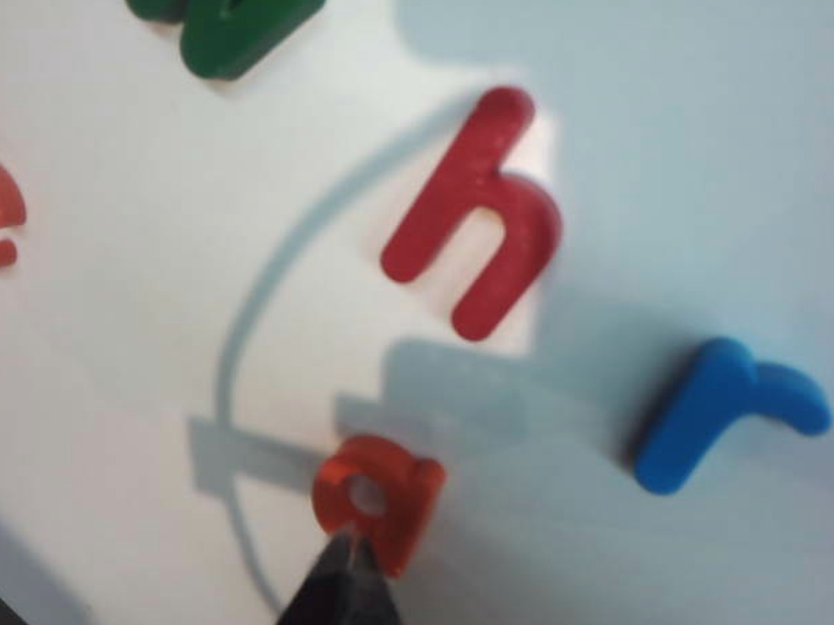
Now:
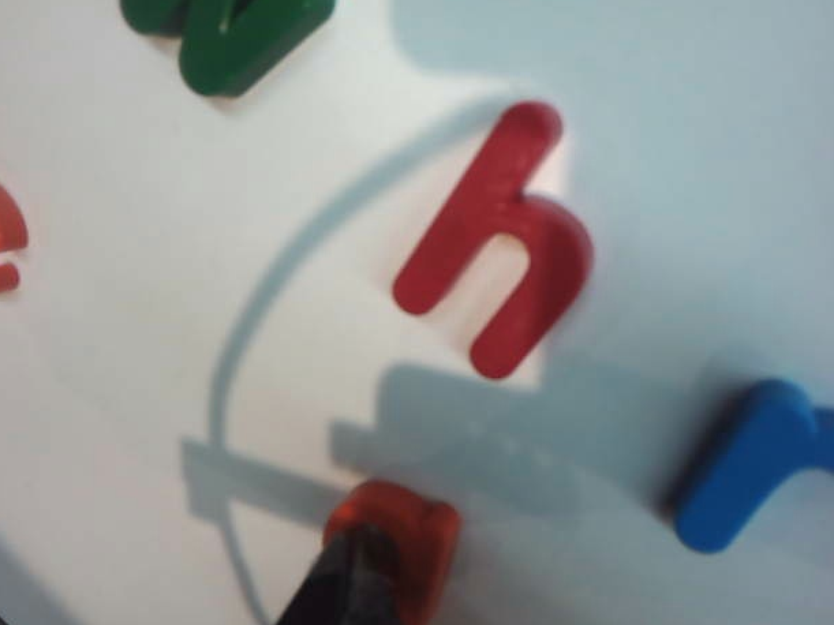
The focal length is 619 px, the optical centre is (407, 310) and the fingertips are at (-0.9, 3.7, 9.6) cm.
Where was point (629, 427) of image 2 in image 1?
[594, 384]
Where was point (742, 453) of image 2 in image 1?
[693, 401]
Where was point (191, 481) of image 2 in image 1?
[197, 458]
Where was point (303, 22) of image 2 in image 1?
[299, 11]
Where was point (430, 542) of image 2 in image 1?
[418, 494]
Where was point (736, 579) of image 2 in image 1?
[688, 519]
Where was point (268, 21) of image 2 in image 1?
[266, 9]
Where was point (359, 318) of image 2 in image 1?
[351, 288]
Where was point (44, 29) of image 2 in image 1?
[47, 14]
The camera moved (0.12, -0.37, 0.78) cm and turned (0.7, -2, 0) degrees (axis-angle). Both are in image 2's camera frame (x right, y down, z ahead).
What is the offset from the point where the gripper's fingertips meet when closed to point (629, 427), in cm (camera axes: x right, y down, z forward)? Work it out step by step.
In image 1: (594, 384)
Lens distortion: small
With the camera's turn undone = (594, 384) rotated by (-0.7, 2, 0) degrees = (618, 393)
Shift in y = 393 - 427 = -34 px
Pixels from centre = 393 - 310 = 83 px
Depth = (focal length * move down - pixels from centre * move ahead) / shift = (619 * (-0.37) - 83 * 0.78) / (-34) = (-229.03 - 64.74) / (-34) = -293.77 / (-34) = 8.6 cm
Right of the camera = (x - centre x) * depth / focal length = (629 - 407) * 8.6 / 619 = 3.1 cm
Down from the camera = (y - centre y) * depth / focal length = (427 - 310) * 8.6 / 619 = 1.6 cm
From the fingertips = (right, down, depth) - fingertips = (3.1, 1.6, 8.6) - (-0.9, 3.7, 9.6) = (4.0, -2.1, -1.0) cm
Between the fingers? no
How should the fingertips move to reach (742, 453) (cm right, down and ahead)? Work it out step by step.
In image 1: (693, 401)
Lens distortion: small
With the camera's turn undone = (693, 401) rotated by (-0.7, 2, 0) degrees = (720, 410)
Shift in y = 410 - 453 = -43 px
Pixels from centre = 410 - 310 = 100 px
Depth = (focal length * move down - pixels from centre * move ahead) / shift = (619 * (-0.37) - 100 * 0.78) / (-43) = (-229.03 - 78) / (-43) = -307.03 / (-43) = 7.1 cm
Right of the camera = (x - centre x) * depth / focal length = (742 - 407) * 7.1 / 619 = 3.8 cm
Down from the camera = (y - centre y) * depth / focal length = (453 - 310) * 7.1 / 619 = 1.6 cm
From the fingertips = (right, down, depth) - fingertips = (3.8, 1.6, 7.1) - (-0.9, 3.7, 9.6) = (4.7, -2.1, -2.5) cm
Between the fingers? no
